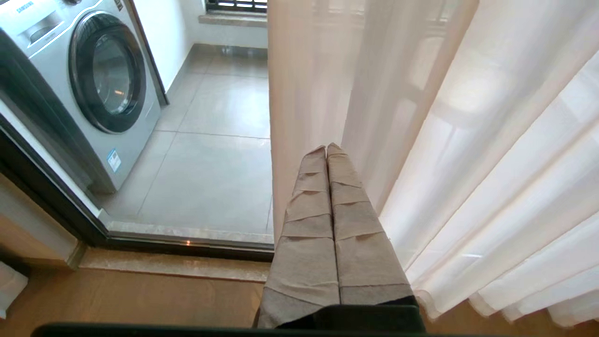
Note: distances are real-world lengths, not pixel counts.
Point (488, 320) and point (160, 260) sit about 135 centimetres from each other.
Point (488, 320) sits 121 centimetres from the camera.
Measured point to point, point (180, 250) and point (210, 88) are 108 centimetres apart.
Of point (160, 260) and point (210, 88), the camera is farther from point (210, 88).
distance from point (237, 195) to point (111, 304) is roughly 64 centimetres
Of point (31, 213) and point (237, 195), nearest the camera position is point (31, 213).
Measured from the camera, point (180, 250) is 124 centimetres away.
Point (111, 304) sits 113 centimetres from the camera.
